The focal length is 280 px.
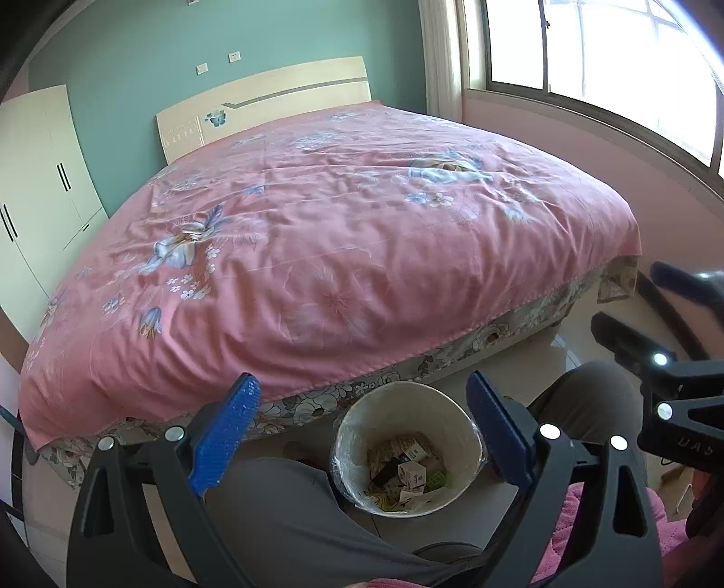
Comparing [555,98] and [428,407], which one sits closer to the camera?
[428,407]

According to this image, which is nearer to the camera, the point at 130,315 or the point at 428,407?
the point at 130,315

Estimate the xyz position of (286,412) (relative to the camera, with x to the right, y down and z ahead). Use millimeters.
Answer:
(-130, 185, 419)

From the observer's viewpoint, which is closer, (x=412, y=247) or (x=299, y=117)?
(x=412, y=247)

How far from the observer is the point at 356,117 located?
1.347 m

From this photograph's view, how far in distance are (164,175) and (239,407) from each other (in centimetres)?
190.0

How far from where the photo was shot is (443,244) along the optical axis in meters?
0.379

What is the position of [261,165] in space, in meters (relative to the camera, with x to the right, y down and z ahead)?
(-0.349, -0.455, 0.806)

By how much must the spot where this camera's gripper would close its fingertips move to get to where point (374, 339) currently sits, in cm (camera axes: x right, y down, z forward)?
(1.3, 1.8, 25.1)

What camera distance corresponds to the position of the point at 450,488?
371mm

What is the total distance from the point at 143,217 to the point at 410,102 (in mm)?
2369

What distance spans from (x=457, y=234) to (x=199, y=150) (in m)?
2.141

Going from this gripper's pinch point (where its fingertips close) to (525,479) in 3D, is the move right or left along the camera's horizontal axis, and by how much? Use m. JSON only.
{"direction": "right", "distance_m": 0.045}

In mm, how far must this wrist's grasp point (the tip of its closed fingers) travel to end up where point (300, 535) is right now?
218

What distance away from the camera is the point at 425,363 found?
0.492 metres

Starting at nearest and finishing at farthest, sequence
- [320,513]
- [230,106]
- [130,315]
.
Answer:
1. [320,513]
2. [130,315]
3. [230,106]

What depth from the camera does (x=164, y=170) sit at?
146.9 cm

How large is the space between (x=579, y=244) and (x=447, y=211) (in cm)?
29.9

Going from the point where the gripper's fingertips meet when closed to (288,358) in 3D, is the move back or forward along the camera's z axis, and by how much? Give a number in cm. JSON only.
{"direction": "forward", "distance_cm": 21.9}

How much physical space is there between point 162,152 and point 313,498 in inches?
103.90

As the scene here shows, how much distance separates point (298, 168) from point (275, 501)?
0.751 meters

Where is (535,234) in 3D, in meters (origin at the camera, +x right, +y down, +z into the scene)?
(0.289, -0.112, 0.397)

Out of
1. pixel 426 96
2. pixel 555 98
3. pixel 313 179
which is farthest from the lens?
pixel 426 96

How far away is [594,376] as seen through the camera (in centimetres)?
27.4

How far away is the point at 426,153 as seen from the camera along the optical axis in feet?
2.112

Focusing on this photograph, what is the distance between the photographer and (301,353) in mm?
353

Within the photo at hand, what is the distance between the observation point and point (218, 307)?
0.334 m
